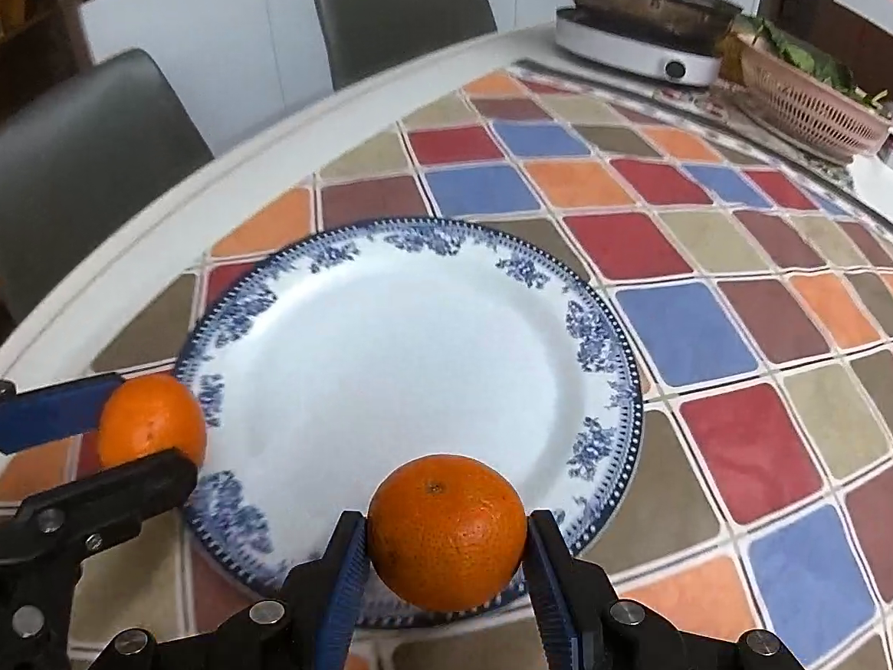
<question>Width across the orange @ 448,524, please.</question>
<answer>3.7 centimeters.</answer>
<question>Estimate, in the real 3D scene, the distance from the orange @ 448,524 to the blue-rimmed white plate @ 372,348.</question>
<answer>13.9 centimeters.</answer>
